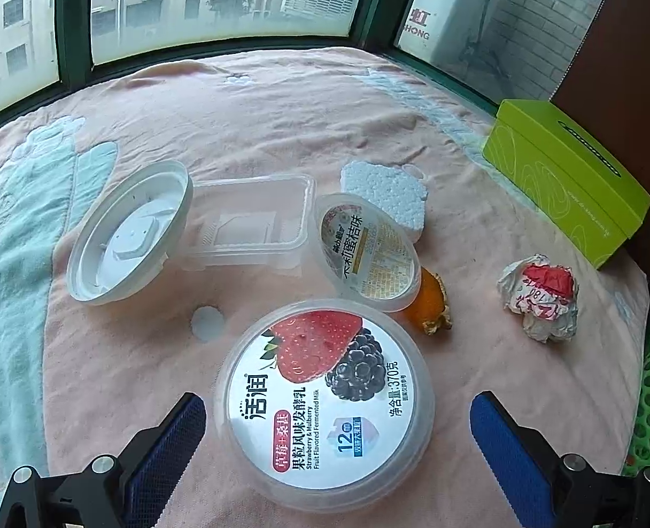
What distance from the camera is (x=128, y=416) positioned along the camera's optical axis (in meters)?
0.123

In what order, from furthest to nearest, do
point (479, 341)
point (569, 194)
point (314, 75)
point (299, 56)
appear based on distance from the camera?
point (299, 56) → point (314, 75) → point (569, 194) → point (479, 341)

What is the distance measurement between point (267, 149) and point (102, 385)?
8.81 inches

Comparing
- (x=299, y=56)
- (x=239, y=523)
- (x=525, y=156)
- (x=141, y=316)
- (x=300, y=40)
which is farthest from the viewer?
(x=300, y=40)

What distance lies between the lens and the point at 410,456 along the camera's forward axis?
0.103m

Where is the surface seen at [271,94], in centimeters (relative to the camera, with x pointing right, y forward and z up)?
(-6.5, 36.2, 20.8)

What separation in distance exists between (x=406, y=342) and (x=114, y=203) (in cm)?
19.6

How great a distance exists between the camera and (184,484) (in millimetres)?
109

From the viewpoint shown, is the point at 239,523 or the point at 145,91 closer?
the point at 239,523

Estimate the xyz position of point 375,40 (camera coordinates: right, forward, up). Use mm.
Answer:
(112, 645, 536)

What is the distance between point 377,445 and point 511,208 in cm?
29.4

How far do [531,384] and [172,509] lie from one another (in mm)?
215

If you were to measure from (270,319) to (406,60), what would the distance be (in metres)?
0.742

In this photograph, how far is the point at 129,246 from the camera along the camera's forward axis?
0.160m

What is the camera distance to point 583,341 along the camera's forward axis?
205mm

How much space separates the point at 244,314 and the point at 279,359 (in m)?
0.049

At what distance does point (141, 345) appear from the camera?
147mm

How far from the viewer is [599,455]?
0.140 metres

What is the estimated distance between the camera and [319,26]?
594mm

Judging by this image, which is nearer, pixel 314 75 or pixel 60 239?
pixel 60 239

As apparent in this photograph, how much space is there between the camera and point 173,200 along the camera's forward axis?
0.175 m

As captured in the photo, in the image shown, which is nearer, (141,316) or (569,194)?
(141,316)

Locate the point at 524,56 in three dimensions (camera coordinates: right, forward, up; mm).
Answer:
(666, 811, 745)
